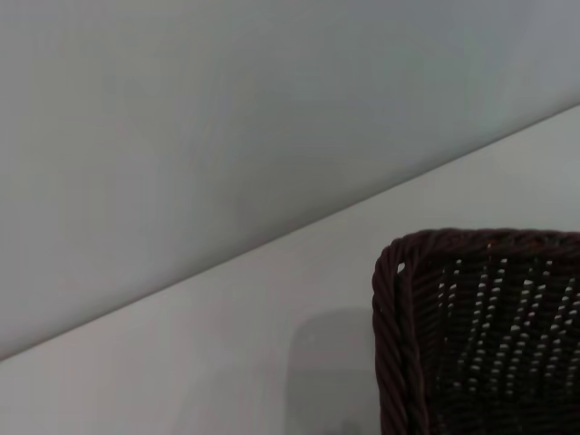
Operator: Which is closest to the camera between point (264, 98) and point (558, 171)?
Robot: Point (264, 98).
Operator: What's the as-the-crow-flies distance from point (134, 357) to point (484, 304)?
Robot: 211 millimeters.
Operator: What's the camera depth reading for point (72, 316)?
Robot: 363 millimeters.
Operator: What is the distance between the camera and point (484, 304)?
Robot: 300 millimeters.
Operator: Which one's nearer, point (61, 190) or point (376, 193)?
Robot: Point (61, 190).
Operator: Depth estimate for point (134, 357), please.
Robot: 348 millimeters.
